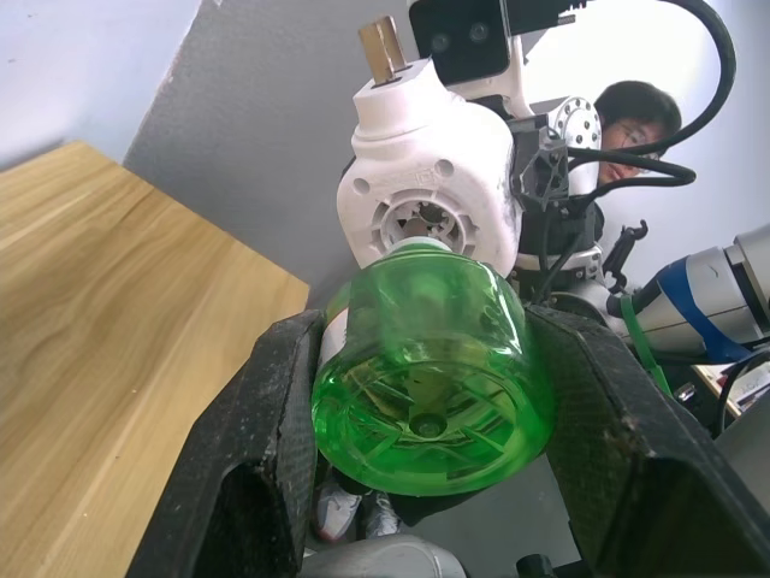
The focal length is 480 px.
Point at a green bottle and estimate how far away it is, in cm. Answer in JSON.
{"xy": [434, 400], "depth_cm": 8.1}
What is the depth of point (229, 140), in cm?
73.5
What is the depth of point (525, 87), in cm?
20.4
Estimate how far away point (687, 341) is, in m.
0.296
